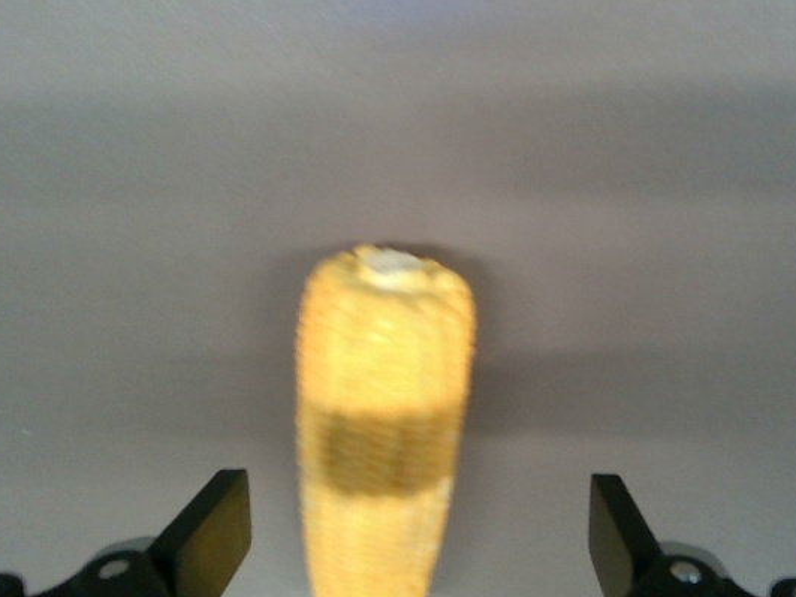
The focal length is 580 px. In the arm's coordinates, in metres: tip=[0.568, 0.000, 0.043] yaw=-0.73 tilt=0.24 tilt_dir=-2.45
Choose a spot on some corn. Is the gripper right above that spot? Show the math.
Corn: at (388, 317)
Spot straight below the gripper: (427, 467)
Gap right in the picture ≈ -0.008 m
Gap up in the picture ≈ 0.049 m
Picture right, in the arm's axes = (cos(yaw), sin(yaw)) = (cos(-0.73), sin(-0.73)) = (0.745, -0.667)
Picture up, in the arm's axes = (-sin(yaw), cos(yaw)) = (0.667, 0.745)
Move = gap right × picture right + gap up × picture up = -0.008 × (0.745, -0.667) + 0.049 × (0.667, 0.745) = (0.027, 0.042) m
Target = tip + move = (0.568, 0.000) + (0.027, 0.042) = (0.595, 0.042) m
Length of the move = √(0.027² + 0.042²) = 0.050 m
Lined up (within 0.02 m)? 0.050 ≥ 0.02, so no
